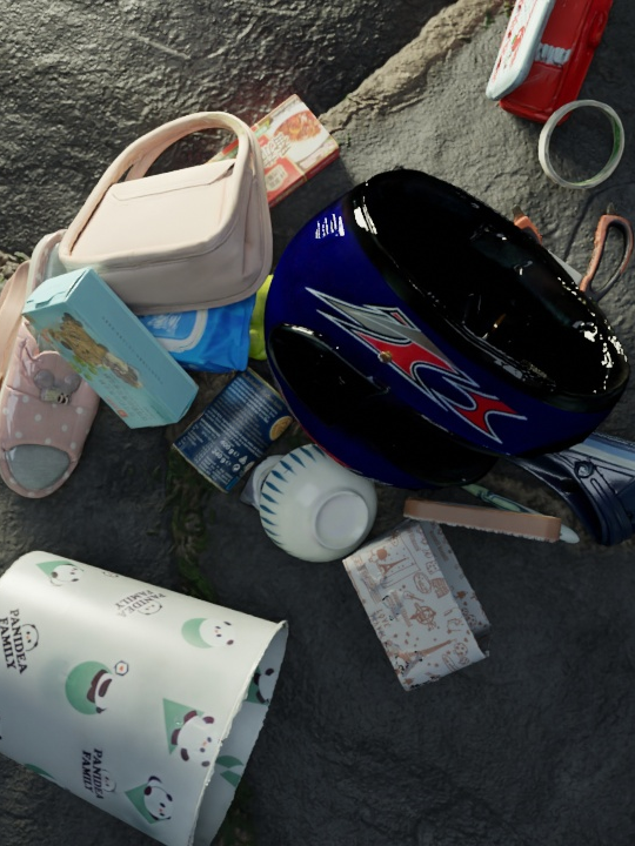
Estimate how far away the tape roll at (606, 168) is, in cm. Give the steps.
Edges: (581, 99), (581, 190)
True span ≈ 9.0 cm
Span in the image = 190 − 99 = 91 px
Focal length ≈ 1080 px
Depth = focal length × true span ÷ span in the image = 1080 × 9.0 ÷ 91 = 106.8 cm
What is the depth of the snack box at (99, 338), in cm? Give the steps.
Edges: (44, 280), (174, 423)
True span ≈ 18.7 cm
Span in the image = √((174 − 44)² + (423 − 280)²) = 193 px
Depth = focal length × true span ÷ span in the image = 1080 × 18.7 ÷ 193 = 104.6 cm
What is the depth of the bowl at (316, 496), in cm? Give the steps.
Edges: (264, 477), (365, 539)
True span ≈ 11.4 cm
Span in the image = √((365 − 264)² + (539 − 477)²) = 119 px
Depth = focal length × true span ÷ span in the image = 1080 × 11.4 ÷ 119 = 103.5 cm
